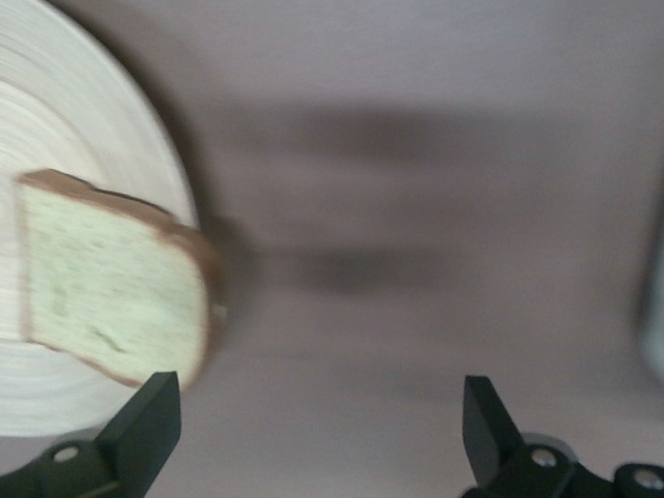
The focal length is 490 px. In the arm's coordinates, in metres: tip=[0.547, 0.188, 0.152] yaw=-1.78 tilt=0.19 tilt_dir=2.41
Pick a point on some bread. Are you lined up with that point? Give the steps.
Bread: at (120, 278)
Where the gripper would land: (361, 236)
Error right in the picture ≈ -0.139 m
Error up in the picture ≈ -0.011 m
Picture right, in the arm's axes = (cos(yaw), sin(yaw)) = (cos(-1.78), sin(-1.78)) = (-0.208, -0.978)
Picture up, in the arm's axes = (-sin(yaw), cos(yaw)) = (0.978, -0.208)
Move = error right × picture right + error up × picture up = -0.139 × (-0.208, -0.978) + (-0.011) × (0.978, -0.208) = (0.018, 0.138) m
Target = tip + move = (0.547, 0.188) + (0.018, 0.138) = (0.565, 0.326) m
Distance to move = √(0.018² + 0.138²) = 0.139 m
Lined up (within 0.02 m)? 0.139 ≥ 0.02, so no
